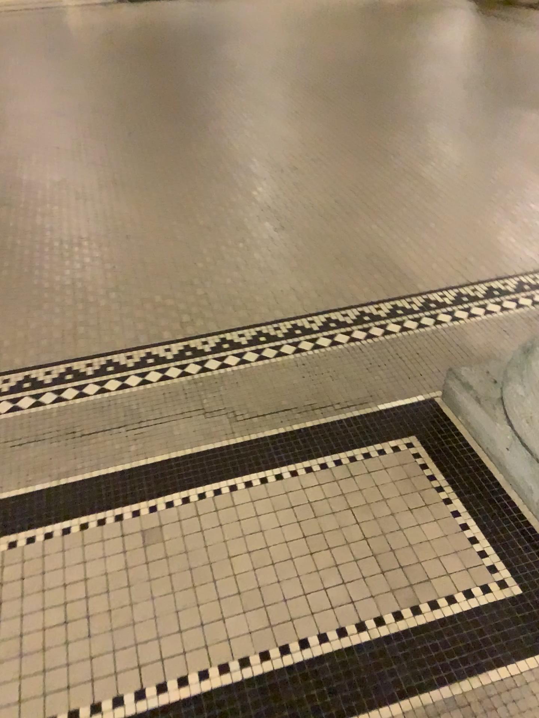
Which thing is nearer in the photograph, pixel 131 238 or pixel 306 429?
pixel 306 429

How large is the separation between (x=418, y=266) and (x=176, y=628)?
1.64 meters

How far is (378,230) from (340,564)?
1.64m

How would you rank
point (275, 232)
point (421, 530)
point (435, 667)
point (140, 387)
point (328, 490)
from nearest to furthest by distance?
point (435, 667), point (421, 530), point (328, 490), point (140, 387), point (275, 232)

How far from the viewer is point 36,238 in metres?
2.63

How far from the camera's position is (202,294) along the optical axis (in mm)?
2195

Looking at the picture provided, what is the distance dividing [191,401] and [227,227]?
1123 millimetres

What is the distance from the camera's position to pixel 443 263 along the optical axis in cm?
237

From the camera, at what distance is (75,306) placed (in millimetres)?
2184

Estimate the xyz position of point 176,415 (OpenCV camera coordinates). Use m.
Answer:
(-0.26, 0.18, 1.70)

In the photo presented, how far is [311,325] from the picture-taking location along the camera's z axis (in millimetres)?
2004

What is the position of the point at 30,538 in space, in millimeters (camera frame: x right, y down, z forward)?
(-545, 430, 1370)

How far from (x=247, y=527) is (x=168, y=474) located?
0.26 m

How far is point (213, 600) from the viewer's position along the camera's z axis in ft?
4.05

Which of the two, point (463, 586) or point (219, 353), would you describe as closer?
point (463, 586)

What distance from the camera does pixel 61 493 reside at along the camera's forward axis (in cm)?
146

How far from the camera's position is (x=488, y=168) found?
312cm

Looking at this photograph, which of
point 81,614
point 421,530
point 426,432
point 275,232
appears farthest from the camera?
point 275,232

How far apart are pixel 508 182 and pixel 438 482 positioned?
213 cm

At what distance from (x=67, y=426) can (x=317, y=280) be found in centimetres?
105

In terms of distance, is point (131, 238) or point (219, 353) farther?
point (131, 238)

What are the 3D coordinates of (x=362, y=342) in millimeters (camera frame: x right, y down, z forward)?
(305, -30, 1940)

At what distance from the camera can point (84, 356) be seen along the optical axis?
1.92 metres
